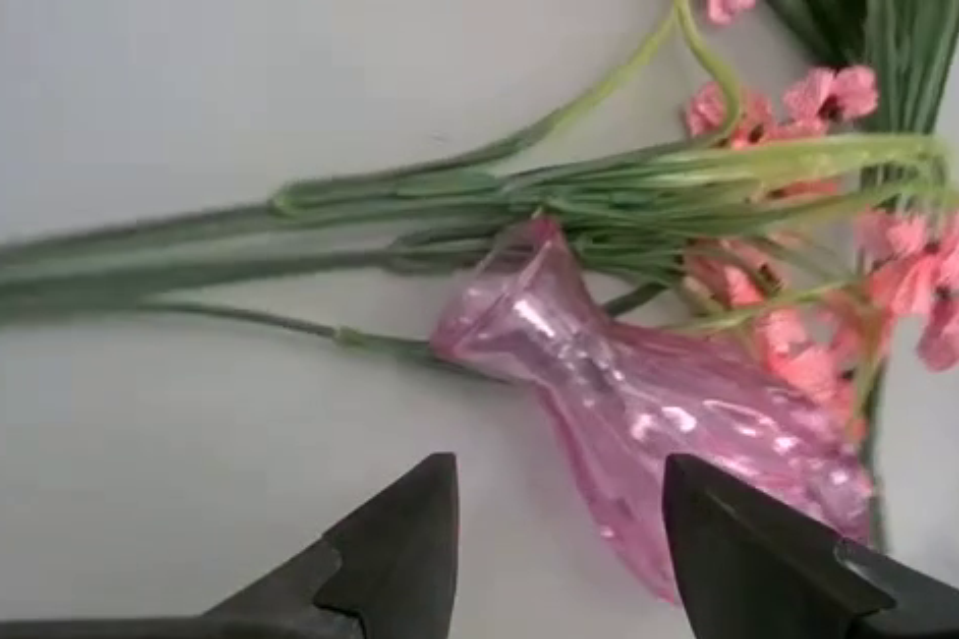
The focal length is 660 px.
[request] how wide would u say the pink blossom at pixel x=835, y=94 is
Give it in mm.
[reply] 15 millimetres
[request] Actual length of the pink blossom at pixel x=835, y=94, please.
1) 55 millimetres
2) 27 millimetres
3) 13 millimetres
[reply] 2
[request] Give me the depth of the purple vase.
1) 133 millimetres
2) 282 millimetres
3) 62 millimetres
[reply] 1
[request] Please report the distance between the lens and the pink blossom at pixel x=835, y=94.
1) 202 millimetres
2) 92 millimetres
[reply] 1
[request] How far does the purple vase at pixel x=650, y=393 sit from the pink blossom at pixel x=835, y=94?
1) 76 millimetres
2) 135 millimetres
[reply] 2
